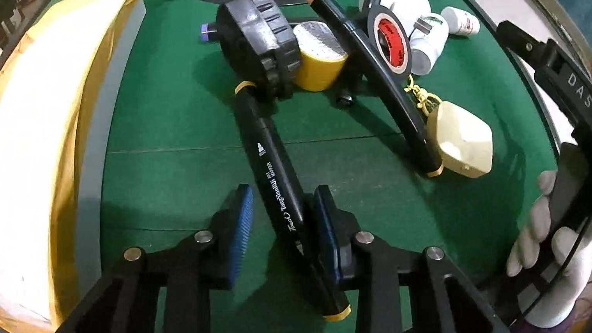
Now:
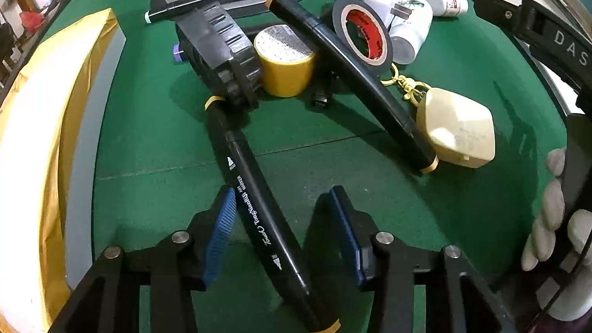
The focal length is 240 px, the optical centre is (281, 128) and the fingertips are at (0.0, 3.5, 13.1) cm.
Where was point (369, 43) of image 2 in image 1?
[391, 51]
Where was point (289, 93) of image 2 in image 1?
[316, 88]
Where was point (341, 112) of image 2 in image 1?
[362, 112]
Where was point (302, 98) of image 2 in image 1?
[328, 94]
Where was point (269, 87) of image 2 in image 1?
[299, 80]
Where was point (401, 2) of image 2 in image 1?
[422, 16]
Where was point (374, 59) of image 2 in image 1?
[396, 67]
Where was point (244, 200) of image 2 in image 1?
[272, 187]
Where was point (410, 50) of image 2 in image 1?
[427, 63]
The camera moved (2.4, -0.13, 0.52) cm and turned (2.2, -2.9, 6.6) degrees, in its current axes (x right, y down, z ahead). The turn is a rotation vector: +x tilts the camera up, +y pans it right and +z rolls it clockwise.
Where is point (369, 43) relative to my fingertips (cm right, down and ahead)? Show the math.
Same point in image 1: (391, 51)
Lens distortion: too large to triangulate
Estimated depth ≈ 17.0 cm
Right of the camera ≈ 6.9 cm
Down from the camera ≈ -6.7 cm
From the fingertips = (right, down, depth) − fingertips = (6.9, -6.7, 17.0) − (0.0, 3.5, 13.1) = (6.9, -10.2, 3.9) cm
Is that point where the fingertips would close? no
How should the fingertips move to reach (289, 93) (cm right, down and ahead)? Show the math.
Same point in image 1: (316, 88)
Lens distortion: small
Corrected for the turn = (316, 88) rotated by (-2.2, 2.9, -6.6) degrees = (324, 93)
Parallax in x = 324 − 289 = 35 px
Pixels from centre = 324 − 281 = 43 px
Depth = (focal length × move right − pixels from centre × move ahead) / parallax = (240 × 2.4 − 43 × 0.52) / 35 = (576 − 22.36) / 35 = 553.64 / 35 = 15.8 cm
Right of the camera = (x − centre x) × depth / focal length = (289 − 281) × 15.8 / 240 = 0.5 cm
Down from the camera = (y − centre y) × depth / focal length = (93 − 128) × 15.8 / 240 = -2.3 cm
From the fingertips = (right, down, depth) − fingertips = (0.5, -2.3, 15.8) − (0.0, 3.5, 13.1) = (0.5, -5.8, 2.7) cm
Is that point where the fingertips would close? no
